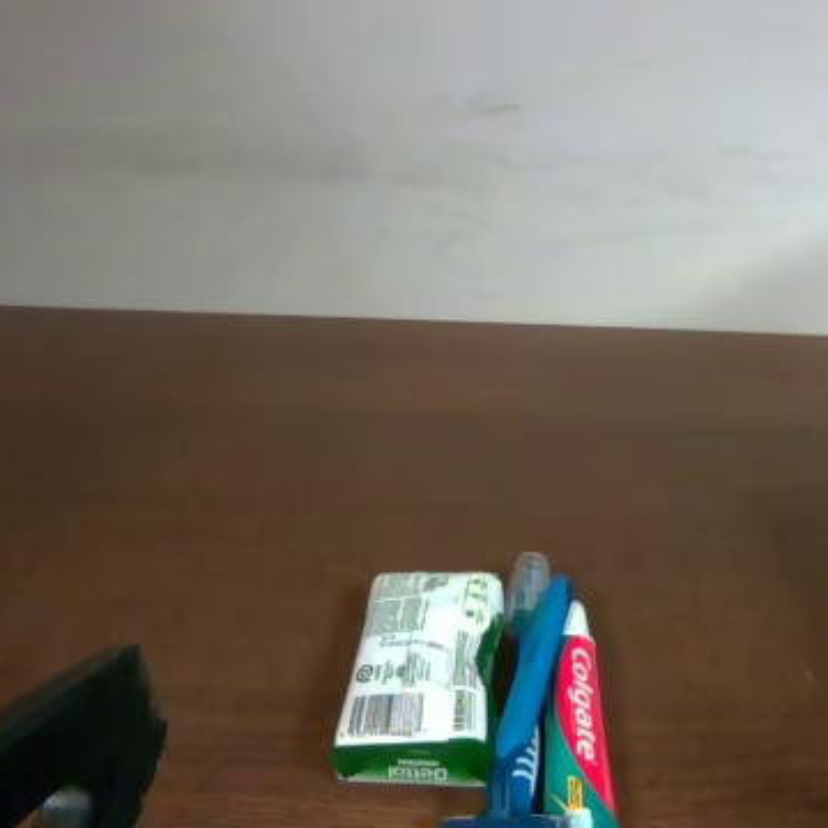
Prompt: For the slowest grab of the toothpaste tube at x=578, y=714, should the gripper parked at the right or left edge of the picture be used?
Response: left

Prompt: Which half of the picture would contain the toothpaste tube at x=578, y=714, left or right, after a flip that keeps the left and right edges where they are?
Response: right

